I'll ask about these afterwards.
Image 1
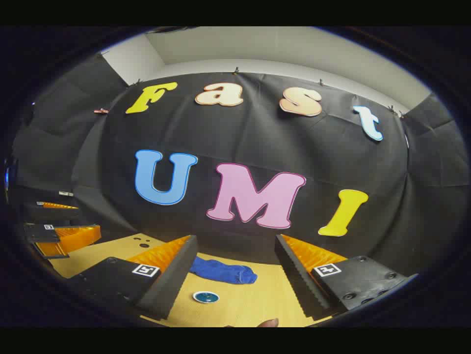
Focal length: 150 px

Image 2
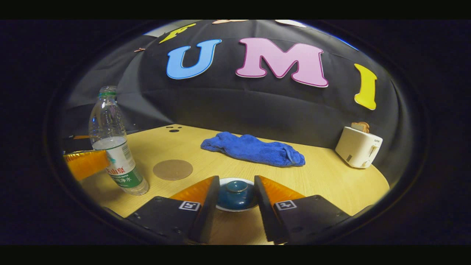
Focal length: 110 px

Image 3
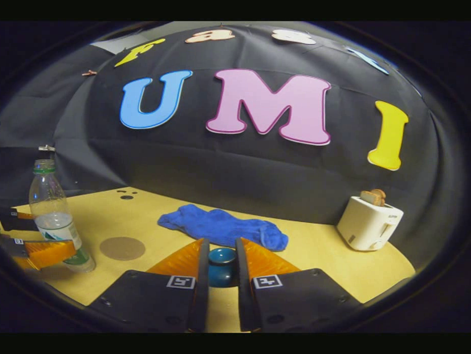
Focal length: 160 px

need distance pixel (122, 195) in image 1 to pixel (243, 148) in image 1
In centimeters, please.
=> ~70.1 centimetres
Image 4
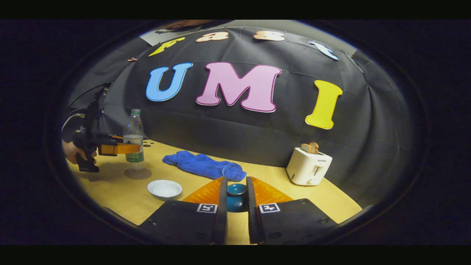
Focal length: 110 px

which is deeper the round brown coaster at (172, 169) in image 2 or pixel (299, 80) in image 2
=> Pixel (299, 80) in image 2, by depth.
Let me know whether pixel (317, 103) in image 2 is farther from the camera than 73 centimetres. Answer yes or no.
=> No.
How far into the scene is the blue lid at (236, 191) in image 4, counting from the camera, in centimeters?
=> 11.0 centimetres.
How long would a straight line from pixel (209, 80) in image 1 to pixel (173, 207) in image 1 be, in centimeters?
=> Just about 77.9 centimetres.
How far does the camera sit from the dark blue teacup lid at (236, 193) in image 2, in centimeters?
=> 11.5 centimetres or so.
